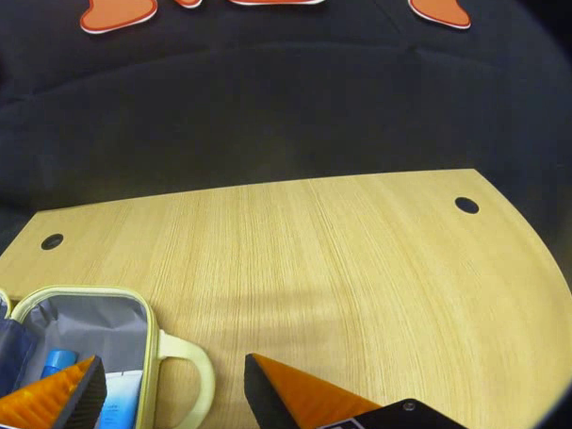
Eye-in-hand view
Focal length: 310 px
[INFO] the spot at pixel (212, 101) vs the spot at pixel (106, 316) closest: The spot at pixel (106, 316)
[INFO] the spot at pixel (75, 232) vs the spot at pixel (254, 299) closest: The spot at pixel (254, 299)
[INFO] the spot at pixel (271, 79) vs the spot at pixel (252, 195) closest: The spot at pixel (271, 79)
